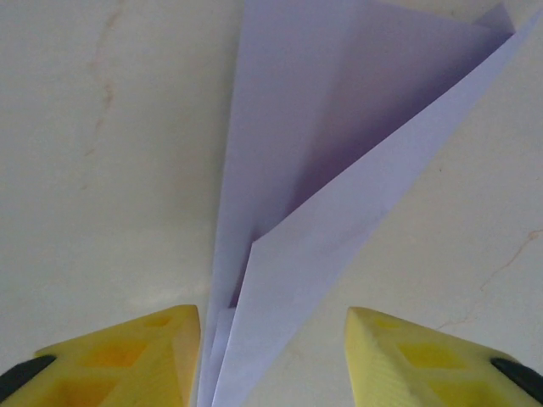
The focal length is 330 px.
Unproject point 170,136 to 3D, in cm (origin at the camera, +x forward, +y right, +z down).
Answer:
(10.6, -3.2, -2.1)

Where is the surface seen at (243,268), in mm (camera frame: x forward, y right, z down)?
(125, -10, 24)

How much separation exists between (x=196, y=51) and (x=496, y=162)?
11.1 cm

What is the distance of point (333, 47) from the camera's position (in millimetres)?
102

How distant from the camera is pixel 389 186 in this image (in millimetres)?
118

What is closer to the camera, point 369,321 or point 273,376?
point 369,321

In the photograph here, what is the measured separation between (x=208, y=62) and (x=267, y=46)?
0.019 m

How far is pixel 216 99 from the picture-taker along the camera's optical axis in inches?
4.09

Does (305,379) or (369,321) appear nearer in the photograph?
(369,321)

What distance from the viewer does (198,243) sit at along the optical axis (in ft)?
0.395

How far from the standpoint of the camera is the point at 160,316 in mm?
83

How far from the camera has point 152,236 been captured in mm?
118

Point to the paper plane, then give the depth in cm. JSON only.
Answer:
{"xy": [339, 170], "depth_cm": 11.4}

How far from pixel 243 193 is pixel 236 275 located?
3.3cm

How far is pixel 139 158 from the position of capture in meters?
0.108

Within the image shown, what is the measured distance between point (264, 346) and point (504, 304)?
0.350 feet

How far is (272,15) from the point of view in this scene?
0.097 meters

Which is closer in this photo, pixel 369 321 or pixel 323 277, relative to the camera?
pixel 369 321
